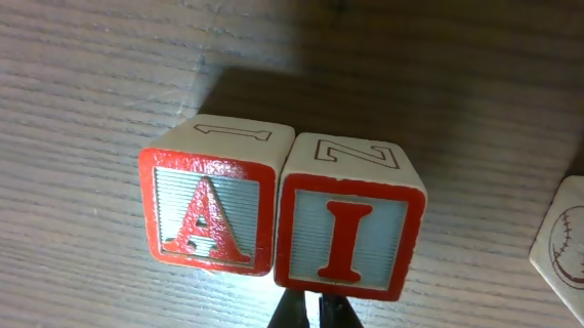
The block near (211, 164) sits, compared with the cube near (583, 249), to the left in the photo.
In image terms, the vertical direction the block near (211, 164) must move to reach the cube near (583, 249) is down.
